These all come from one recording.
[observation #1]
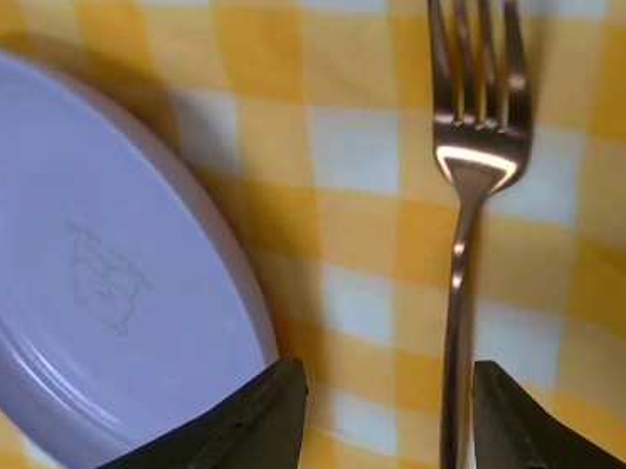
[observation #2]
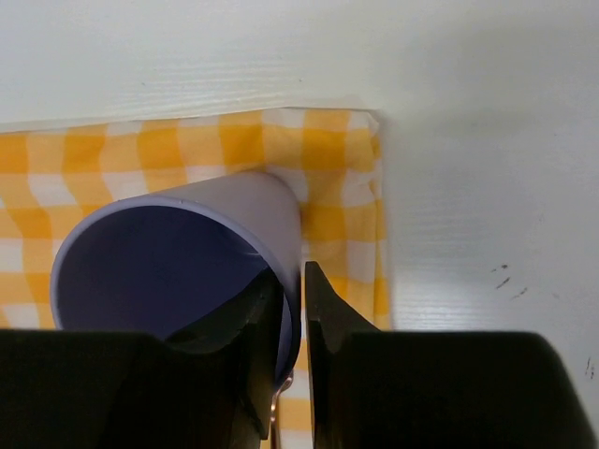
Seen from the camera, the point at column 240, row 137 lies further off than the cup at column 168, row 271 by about 4.0 centimetres.
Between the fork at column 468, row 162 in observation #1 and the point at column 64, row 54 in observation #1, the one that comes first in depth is the fork at column 468, row 162 in observation #1.
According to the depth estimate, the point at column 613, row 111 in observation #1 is 14.4 centimetres from the camera.
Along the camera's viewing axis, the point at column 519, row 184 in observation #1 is 16.6 centimetres out.
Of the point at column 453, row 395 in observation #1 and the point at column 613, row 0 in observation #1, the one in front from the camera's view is the point at column 613, row 0 in observation #1.
